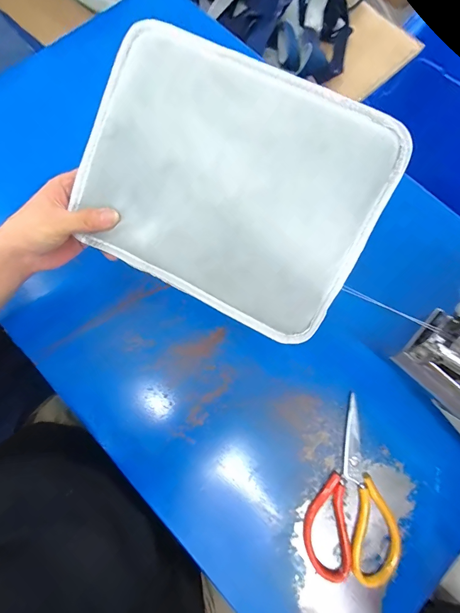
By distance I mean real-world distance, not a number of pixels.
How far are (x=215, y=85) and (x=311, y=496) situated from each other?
1.483 ft

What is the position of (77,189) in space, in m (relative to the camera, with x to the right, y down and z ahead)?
(-0.162, -0.125, 0.345)

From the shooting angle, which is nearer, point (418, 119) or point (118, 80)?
point (118, 80)

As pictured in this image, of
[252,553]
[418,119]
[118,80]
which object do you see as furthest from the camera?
[418,119]

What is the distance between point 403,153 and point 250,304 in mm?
198

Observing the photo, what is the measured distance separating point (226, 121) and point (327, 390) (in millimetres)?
322

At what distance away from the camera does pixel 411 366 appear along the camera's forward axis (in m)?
0.31

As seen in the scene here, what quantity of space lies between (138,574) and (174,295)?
0.969 ft

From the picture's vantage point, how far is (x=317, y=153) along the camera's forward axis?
11.88 inches

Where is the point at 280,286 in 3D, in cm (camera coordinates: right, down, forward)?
(5.0, -2.0, 32.7)

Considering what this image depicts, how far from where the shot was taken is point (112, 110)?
328mm

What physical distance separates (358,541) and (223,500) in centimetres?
15.5

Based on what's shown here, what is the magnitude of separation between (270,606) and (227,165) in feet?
1.52

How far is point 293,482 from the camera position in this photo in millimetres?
385

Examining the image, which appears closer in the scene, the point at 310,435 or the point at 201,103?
the point at 201,103

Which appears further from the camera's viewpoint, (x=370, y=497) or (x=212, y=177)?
(x=370, y=497)

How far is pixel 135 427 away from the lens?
0.40 metres

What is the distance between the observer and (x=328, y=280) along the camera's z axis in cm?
31.9

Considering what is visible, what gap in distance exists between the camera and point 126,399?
0.41 meters

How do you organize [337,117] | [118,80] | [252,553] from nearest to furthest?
[337,117], [118,80], [252,553]

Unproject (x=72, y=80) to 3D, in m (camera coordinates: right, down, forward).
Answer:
(-0.288, -0.414, 0.594)

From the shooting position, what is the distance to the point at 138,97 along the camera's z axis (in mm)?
319

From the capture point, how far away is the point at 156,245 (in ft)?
1.09
